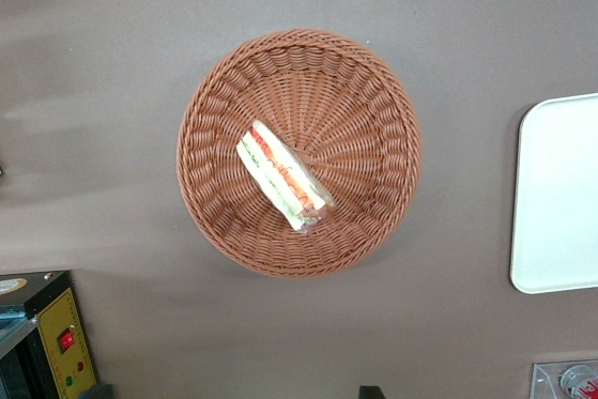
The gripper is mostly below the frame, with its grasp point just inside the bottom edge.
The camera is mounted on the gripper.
how far the basket at pixel (330, 98) from gripper fingers
A rough figure will do. Answer in a sentence.
=> Distance is 44 cm.
